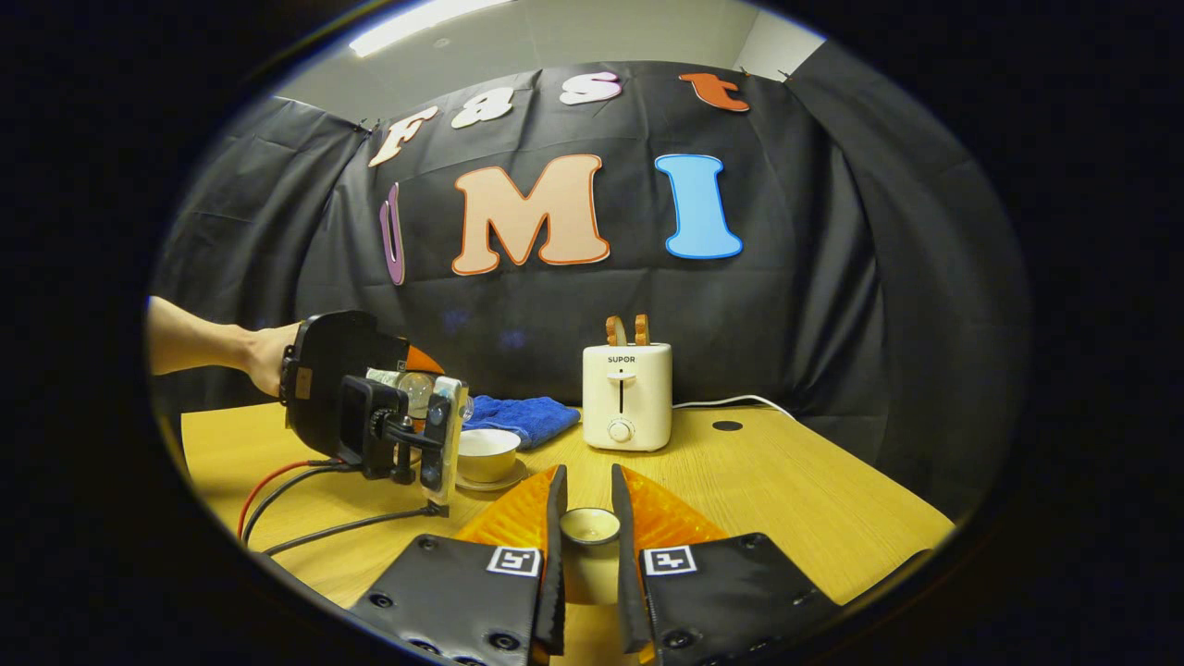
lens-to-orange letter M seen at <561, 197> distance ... 60 centimetres
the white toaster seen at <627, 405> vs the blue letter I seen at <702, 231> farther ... the blue letter I
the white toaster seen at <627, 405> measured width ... 13 centimetres
